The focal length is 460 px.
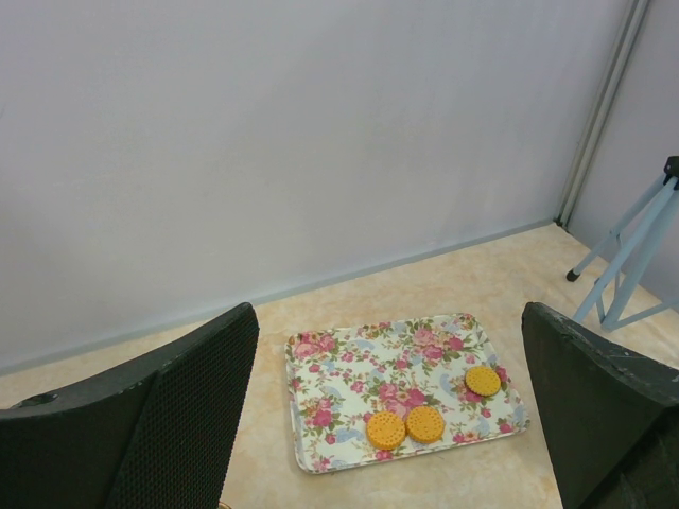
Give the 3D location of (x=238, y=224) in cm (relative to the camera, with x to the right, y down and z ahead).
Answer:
(-14.5, -4.4, 68.8)

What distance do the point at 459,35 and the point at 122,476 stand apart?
0.710 meters

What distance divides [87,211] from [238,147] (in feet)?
0.649

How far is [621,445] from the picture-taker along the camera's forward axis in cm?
8.1

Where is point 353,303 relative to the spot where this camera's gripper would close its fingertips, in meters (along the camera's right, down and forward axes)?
(0.009, 0.061, 0.601)

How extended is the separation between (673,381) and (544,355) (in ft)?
0.147

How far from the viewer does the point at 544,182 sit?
3.023 feet

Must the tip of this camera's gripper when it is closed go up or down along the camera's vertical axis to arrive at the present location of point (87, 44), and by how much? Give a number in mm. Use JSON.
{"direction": "up", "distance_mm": 236}

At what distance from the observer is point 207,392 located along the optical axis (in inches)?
4.42

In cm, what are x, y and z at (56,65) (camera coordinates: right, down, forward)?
(-28.7, -19.4, 49.9)

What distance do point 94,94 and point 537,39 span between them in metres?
0.638

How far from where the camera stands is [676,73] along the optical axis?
0.702 m

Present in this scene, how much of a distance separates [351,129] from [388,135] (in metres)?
0.065

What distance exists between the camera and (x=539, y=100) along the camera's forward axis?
30.93 inches

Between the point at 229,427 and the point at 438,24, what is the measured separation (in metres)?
0.648

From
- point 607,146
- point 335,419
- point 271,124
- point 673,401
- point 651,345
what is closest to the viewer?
point 673,401

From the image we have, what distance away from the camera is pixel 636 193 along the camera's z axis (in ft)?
2.687

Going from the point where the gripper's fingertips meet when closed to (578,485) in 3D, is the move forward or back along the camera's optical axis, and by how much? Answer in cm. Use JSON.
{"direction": "back", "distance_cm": 4.8}

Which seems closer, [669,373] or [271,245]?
[669,373]

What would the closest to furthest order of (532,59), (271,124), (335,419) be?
(335,419)
(271,124)
(532,59)

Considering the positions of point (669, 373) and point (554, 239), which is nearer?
point (669, 373)

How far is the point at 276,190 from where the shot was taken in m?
0.680

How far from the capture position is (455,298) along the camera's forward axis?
0.760 metres

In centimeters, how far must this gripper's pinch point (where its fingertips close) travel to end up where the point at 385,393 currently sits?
48.6

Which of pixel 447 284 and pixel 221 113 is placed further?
pixel 447 284

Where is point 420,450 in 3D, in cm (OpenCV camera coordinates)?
(9.8, 23.4, 54.0)

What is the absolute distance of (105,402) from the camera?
0.076m
